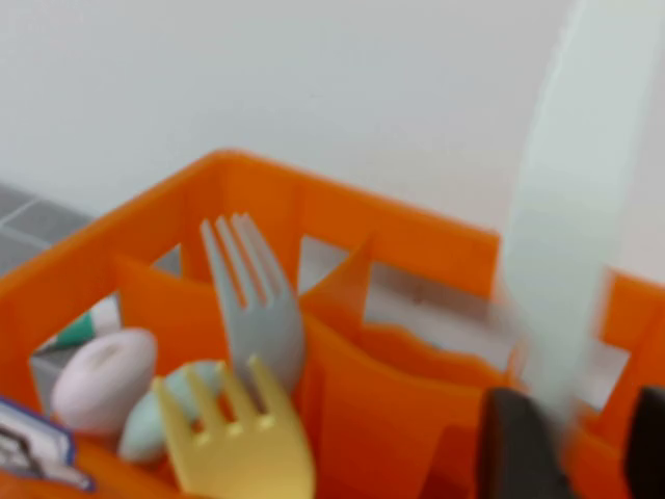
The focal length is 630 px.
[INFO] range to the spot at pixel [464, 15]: 28.3 cm
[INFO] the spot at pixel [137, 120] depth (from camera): 39.3 cm
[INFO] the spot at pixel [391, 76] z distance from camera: 31.2 cm
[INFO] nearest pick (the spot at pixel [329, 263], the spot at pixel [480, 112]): The spot at pixel [480, 112]
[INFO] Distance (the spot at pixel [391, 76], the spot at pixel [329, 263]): 11.7 cm
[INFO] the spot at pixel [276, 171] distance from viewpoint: 26.3 cm
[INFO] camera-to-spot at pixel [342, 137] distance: 34.2 cm
